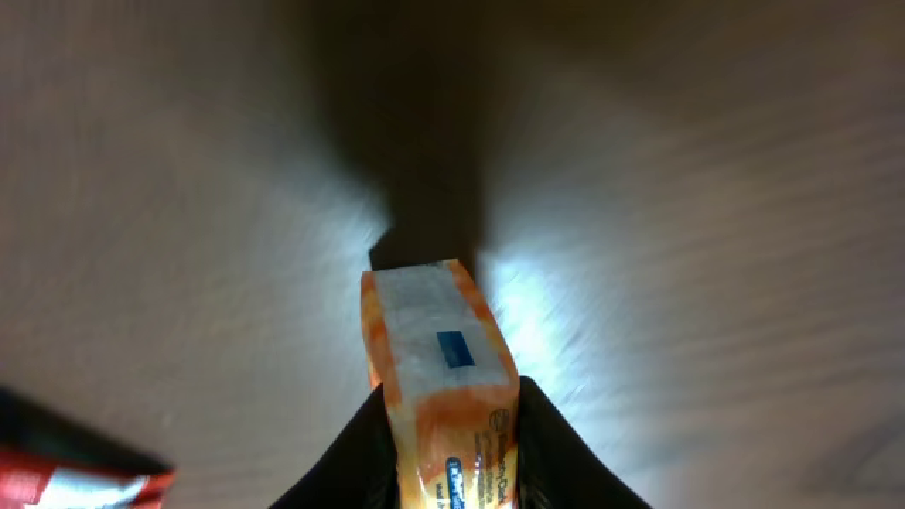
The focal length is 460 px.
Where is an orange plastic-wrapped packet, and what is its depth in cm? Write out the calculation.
Pixel: (441, 365)
Endpoints: (385, 398), (516, 377)
Size in the image = sqrt((516 - 385)^2 + (398 - 377)^2) = 133 px
True size ≈ 2.2 cm
Depth = focal length * true size / size in the image = 460 * 2.2 / 133 = 7.6 cm
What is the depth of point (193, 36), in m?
0.097
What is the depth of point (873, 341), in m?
0.130
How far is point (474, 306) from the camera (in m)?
0.095
